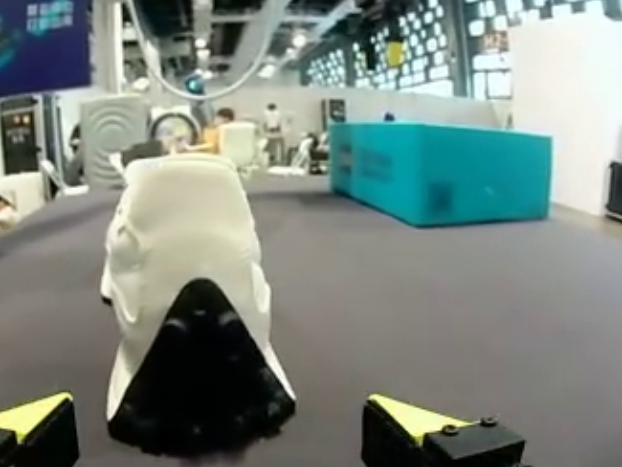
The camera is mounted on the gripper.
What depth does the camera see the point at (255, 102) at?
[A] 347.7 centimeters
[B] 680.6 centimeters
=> [B]
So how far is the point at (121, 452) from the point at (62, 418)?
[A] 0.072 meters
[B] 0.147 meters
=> [A]
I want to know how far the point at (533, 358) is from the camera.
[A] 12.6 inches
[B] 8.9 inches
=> [B]
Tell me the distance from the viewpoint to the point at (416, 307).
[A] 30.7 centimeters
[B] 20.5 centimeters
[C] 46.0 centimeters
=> [A]
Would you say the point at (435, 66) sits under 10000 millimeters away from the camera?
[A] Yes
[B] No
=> [A]
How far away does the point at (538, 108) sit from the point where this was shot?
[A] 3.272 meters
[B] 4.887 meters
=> [B]
